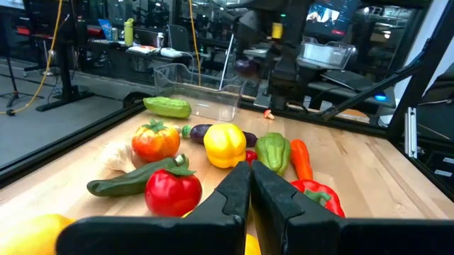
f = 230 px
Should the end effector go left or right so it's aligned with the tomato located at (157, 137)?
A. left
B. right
A
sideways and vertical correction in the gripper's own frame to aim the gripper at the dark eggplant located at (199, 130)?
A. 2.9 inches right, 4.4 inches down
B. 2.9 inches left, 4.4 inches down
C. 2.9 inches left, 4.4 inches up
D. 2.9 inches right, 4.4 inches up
B
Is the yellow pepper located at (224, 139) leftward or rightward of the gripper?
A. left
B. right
A
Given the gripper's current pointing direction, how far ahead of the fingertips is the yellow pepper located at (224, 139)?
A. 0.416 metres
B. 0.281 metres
B
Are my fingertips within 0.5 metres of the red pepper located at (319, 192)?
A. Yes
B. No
A
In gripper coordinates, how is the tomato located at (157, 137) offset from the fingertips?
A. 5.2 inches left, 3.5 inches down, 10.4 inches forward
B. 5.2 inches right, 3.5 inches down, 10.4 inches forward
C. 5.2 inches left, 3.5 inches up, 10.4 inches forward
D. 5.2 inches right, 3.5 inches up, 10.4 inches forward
A
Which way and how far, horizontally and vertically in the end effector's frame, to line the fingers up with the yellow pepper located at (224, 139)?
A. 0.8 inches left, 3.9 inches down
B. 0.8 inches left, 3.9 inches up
A
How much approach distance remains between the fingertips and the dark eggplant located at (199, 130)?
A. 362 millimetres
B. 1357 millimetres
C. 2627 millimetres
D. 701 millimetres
A
